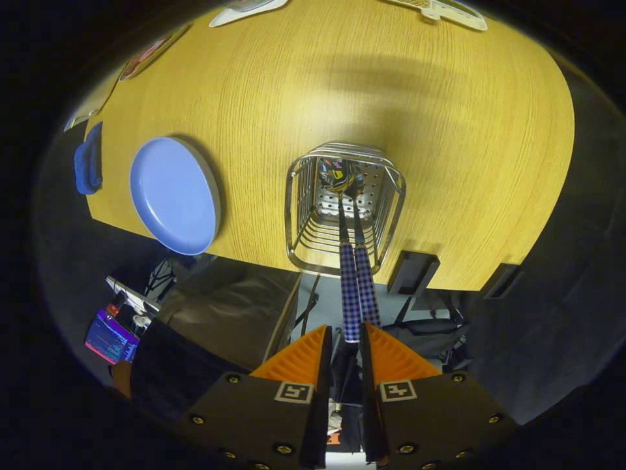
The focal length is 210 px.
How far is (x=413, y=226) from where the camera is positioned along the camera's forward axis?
0.822ft

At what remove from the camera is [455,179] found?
0.20 metres

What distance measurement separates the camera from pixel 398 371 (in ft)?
0.24

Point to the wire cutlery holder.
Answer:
(343, 205)

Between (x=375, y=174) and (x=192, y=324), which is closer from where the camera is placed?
(x=375, y=174)

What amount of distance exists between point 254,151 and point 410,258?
25.4 centimetres

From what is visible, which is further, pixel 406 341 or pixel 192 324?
pixel 406 341

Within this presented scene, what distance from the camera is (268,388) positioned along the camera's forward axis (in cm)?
6.1

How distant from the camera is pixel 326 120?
199 millimetres

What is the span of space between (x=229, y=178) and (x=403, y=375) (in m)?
0.29

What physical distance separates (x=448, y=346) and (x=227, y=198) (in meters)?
1.04

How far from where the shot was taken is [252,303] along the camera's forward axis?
0.44 metres

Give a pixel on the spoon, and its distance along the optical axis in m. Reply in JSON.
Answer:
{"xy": [336, 177], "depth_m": 0.211}

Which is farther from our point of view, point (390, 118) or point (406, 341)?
point (406, 341)

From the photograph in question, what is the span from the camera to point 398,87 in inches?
6.22

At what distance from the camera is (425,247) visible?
0.862ft

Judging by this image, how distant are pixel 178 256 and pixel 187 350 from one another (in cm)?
144.8

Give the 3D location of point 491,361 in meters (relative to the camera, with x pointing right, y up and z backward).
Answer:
(0.516, -0.442, -0.355)

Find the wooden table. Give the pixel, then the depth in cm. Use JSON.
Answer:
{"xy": [467, 131], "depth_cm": 16.3}

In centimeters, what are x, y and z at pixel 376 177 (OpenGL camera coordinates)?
(6.8, 7.3, -22.0)

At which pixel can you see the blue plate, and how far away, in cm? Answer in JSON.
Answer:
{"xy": [173, 192], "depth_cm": 28.3}
